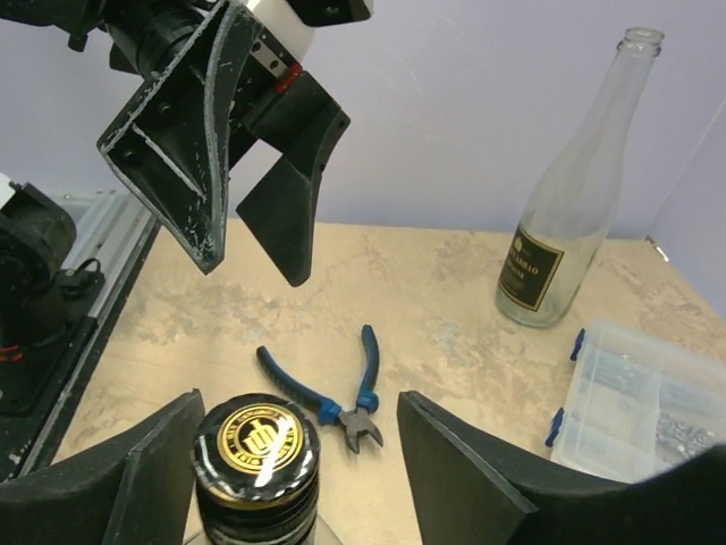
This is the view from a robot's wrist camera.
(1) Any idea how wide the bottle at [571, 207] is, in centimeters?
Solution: 6.5 centimeters
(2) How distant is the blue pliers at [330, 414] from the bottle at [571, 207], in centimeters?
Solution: 30.1 centimeters
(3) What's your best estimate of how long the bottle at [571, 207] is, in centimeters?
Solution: 29.6 centimeters
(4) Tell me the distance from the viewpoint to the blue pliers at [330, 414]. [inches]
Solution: 16.9 inches
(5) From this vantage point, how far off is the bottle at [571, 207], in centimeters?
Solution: 46.9 centimeters
